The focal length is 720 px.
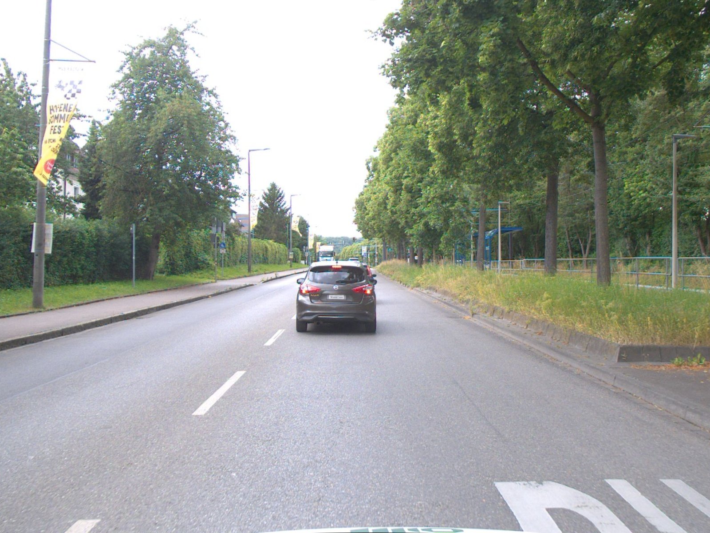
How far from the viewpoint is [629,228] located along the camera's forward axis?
49.8 metres

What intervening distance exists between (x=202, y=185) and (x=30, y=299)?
17.5m

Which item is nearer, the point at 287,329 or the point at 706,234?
the point at 287,329

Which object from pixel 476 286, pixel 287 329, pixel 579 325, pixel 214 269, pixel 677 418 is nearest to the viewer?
pixel 677 418

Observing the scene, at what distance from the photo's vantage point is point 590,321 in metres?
12.1

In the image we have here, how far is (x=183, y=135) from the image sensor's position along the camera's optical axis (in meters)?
36.8

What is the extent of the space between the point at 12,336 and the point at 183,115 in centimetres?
2175

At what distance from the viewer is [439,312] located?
2245 centimetres

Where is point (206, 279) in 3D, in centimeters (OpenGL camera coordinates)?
(-961, -77, -4660)

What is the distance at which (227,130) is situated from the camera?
36588mm

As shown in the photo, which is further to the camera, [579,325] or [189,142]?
[189,142]

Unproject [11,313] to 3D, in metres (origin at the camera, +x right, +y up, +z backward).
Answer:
(-9.17, -1.20, -19.33)

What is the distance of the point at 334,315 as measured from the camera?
1495cm

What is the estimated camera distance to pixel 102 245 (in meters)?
34.6

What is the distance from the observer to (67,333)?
16.3m

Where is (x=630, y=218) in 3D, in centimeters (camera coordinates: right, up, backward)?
(1885, 312, -4864)

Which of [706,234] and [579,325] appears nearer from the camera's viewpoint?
[579,325]

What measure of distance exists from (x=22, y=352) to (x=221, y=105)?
88.8 ft

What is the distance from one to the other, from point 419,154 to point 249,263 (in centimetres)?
5119

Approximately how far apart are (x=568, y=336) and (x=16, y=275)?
21851 millimetres

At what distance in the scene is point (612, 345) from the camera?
1084 centimetres

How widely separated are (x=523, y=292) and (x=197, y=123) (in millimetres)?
23659

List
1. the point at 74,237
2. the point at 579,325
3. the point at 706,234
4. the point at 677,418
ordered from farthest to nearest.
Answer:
the point at 706,234
the point at 74,237
the point at 579,325
the point at 677,418
